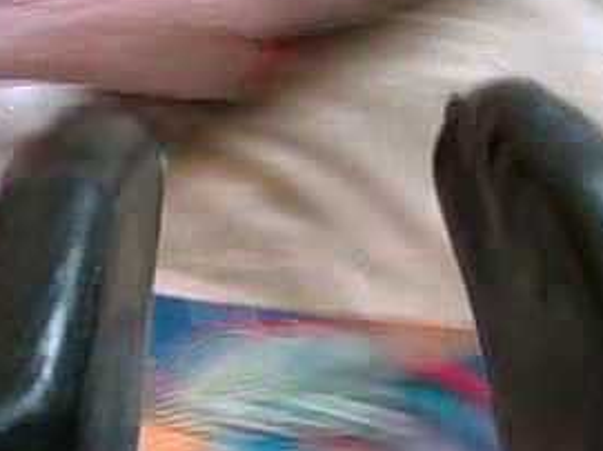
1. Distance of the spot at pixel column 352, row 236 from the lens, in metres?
Approx. 0.320 m
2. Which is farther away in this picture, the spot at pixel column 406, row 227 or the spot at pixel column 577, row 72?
The spot at pixel column 577, row 72
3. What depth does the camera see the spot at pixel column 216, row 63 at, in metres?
Approx. 0.338 m
